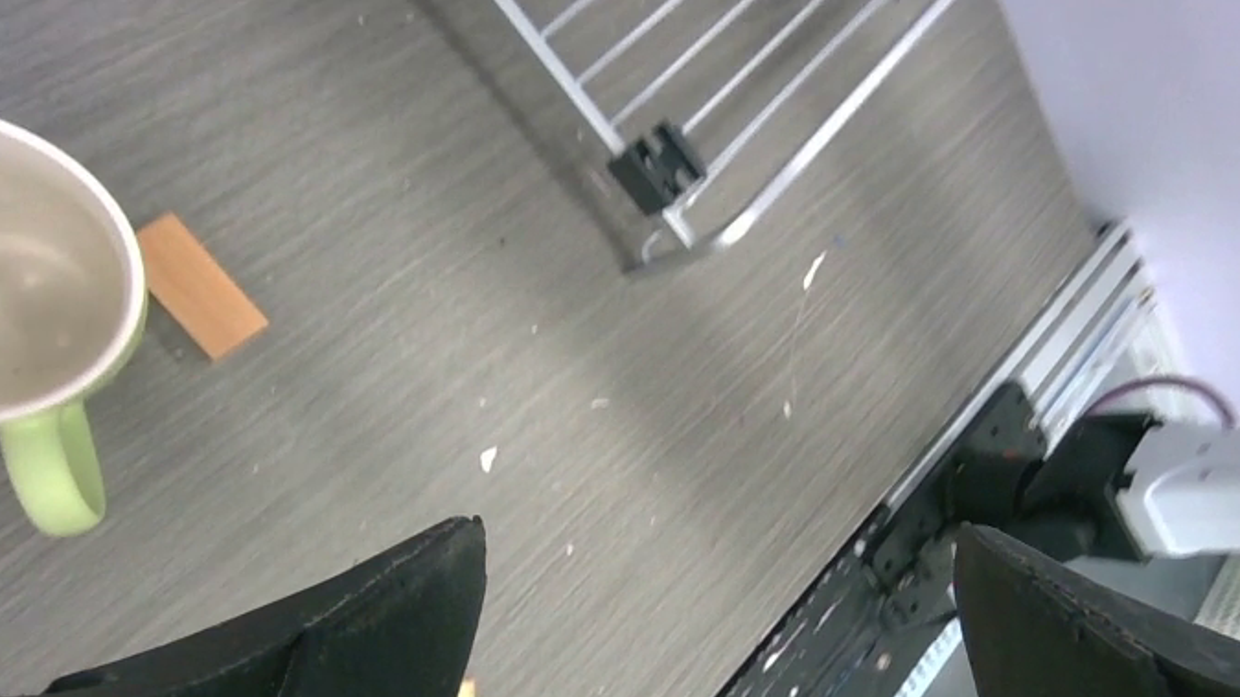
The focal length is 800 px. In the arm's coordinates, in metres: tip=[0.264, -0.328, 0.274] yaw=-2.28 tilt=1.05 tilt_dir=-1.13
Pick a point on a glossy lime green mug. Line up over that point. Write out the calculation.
Glossy lime green mug: pixel (45, 251)
Where the gripper would land: (397, 497)
Offset right in the picture ≈ -0.124 m
Offset up in the picture ≈ 0.091 m
Picture right, in the arm's axes = (cos(yaw), sin(yaw)) = (cos(-2.28), sin(-2.28)) = (-0.651, -0.759)
Picture up, in the arm's axes = (-sin(yaw), cos(yaw)) = (0.759, -0.651)
Move = offset right × picture right + offset up × picture up = -0.124 × (-0.651, -0.759) + 0.091 × (0.759, -0.651) = (0.150, 0.035) m
Goal = tip + move = (0.264, -0.328) + (0.150, 0.035) = (0.414, -0.293) m
Length of the move = √(0.150² + 0.035²) = 0.154 m
Lined up before the move (within 0.02 m)? 0.154 ≥ 0.02, so no
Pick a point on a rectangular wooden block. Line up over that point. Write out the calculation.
Rectangular wooden block: pixel (212, 309)
Where the gripper would land: (397, 497)
Offset right in the picture ≈ -0.073 m
Offset up in the picture ≈ 0.072 m
Picture right, in the arm's axes = (cos(yaw), sin(yaw)) = (cos(-2.28), sin(-2.28)) = (-0.651, -0.759)
Picture up, in the arm's axes = (-sin(yaw), cos(yaw)) = (0.759, -0.651)
Move = offset right × picture right + offset up × picture up = -0.073 × (-0.651, -0.759) + 0.072 × (0.759, -0.651) = (0.102, 0.009) m
Goal = tip + move = (0.264, -0.328) + (0.102, 0.009) = (0.366, -0.319) m
Length of the move = √(0.102² + 0.009²) = 0.102 m
Lined up before the move (within 0.02 m)? 0.102 ≥ 0.02, so no
